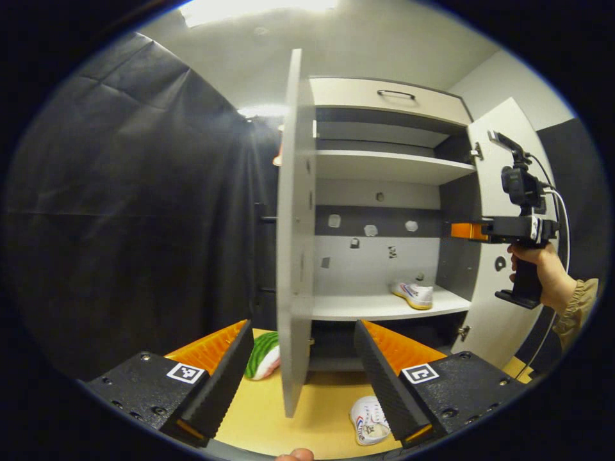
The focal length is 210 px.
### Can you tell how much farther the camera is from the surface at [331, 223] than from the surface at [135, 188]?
By about 296 millimeters.

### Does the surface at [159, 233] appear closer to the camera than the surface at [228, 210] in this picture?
Yes

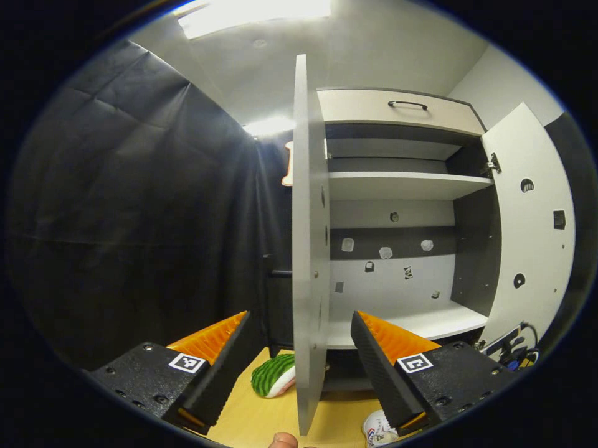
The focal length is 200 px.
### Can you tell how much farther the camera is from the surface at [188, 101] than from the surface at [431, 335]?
By about 188 millimeters.

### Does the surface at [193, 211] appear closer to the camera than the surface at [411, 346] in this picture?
No

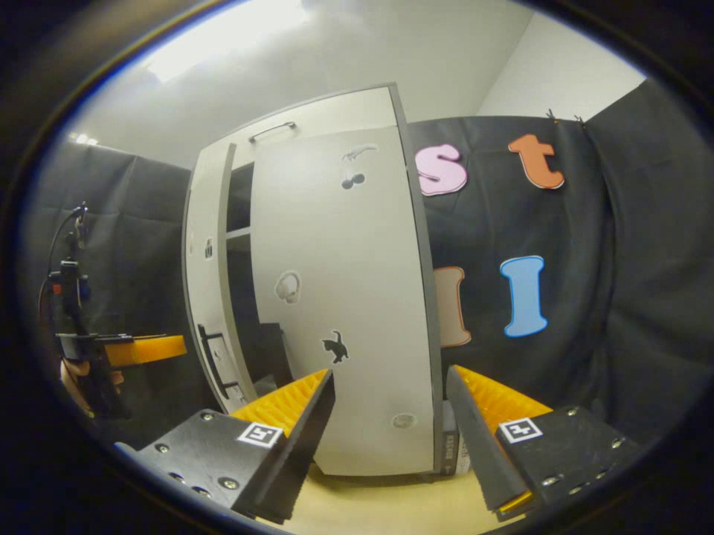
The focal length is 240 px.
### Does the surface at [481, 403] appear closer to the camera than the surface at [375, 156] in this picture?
Yes

